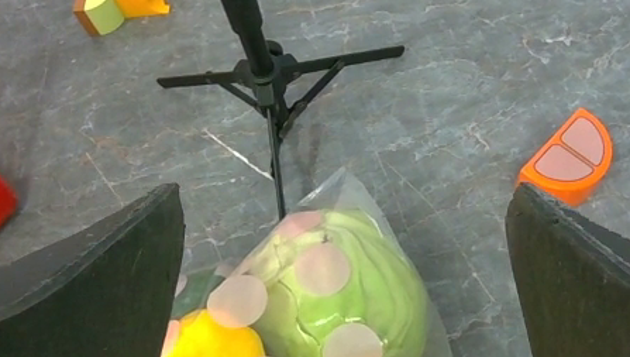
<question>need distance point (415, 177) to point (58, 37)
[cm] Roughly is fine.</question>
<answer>That's roughly 33 centimeters.</answer>
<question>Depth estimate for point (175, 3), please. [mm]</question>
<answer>515 millimeters or so.</answer>
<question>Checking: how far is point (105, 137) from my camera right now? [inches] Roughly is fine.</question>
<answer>Somewhere near 18 inches.</answer>
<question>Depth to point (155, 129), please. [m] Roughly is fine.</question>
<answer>0.46 meters.</answer>
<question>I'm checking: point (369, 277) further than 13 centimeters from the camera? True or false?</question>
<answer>True.</answer>
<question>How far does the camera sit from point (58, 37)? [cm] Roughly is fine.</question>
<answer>About 52 centimeters.</answer>
